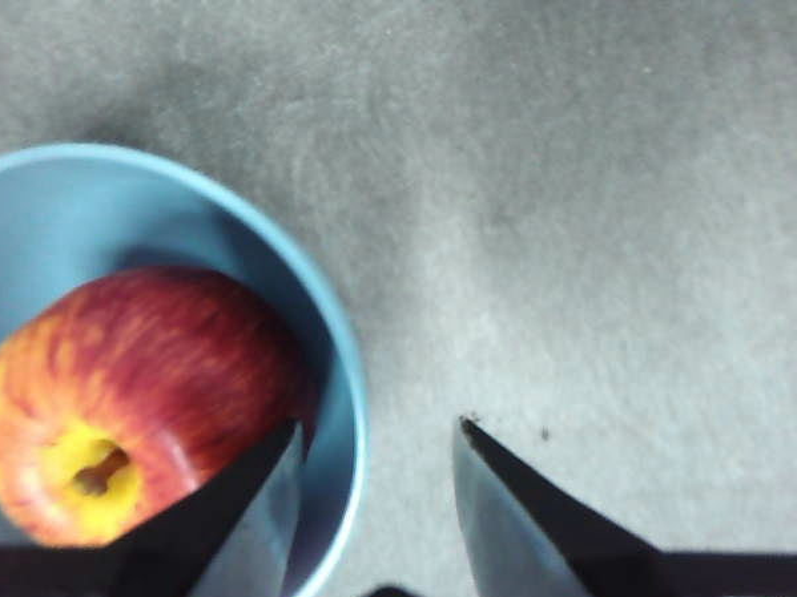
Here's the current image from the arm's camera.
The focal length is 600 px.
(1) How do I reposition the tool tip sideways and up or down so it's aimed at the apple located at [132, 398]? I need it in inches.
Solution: left by 1.9 inches, then up by 0.6 inches
